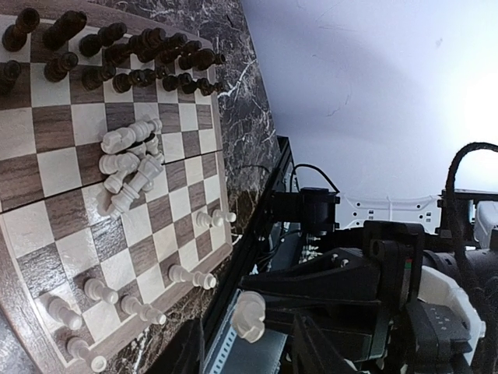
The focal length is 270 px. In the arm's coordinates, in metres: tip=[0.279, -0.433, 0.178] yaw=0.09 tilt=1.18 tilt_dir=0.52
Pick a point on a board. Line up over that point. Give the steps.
Board: at (59, 239)
Spot straight below the gripper: (248, 330)
Error right in the picture ~ -0.003 m
Error up in the picture ~ 0.021 m
Picture right, in the arm's axes = (cos(yaw), sin(yaw)) = (cos(0.09), sin(0.09)) = (0.996, 0.090)
Picture up, in the arm's axes = (-sin(yaw), cos(yaw)) = (-0.090, 0.996)
Move = error right * picture right + error up * picture up = -0.003 * (0.996, 0.090) + 0.021 * (-0.090, 0.996) = (-0.005, 0.021) m
Target = tip + move = (0.279, -0.433) + (-0.005, 0.021) = (0.274, -0.412) m
Length of the move = sqrt((-0.005)**2 + 0.021**2) = 0.022 m
Already lined up (within 0.02 m)? 0.022 >= 0.02, so no
